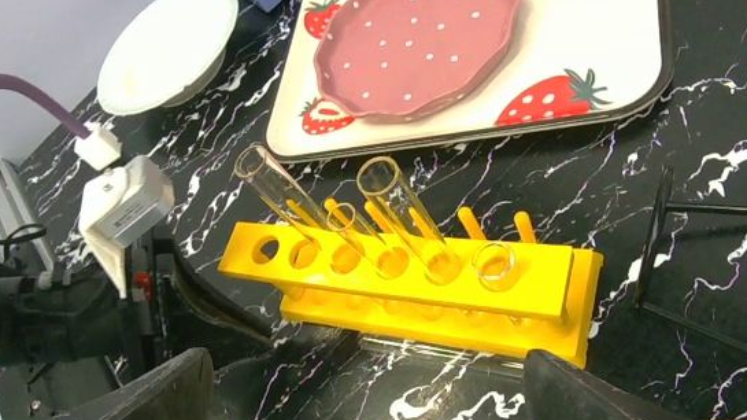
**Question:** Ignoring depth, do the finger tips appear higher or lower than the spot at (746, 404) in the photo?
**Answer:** higher

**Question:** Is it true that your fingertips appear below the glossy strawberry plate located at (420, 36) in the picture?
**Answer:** yes

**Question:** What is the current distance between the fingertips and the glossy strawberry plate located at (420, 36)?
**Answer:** 43 cm

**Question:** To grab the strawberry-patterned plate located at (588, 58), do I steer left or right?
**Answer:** right

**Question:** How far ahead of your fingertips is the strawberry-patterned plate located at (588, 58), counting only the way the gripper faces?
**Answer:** 33 cm

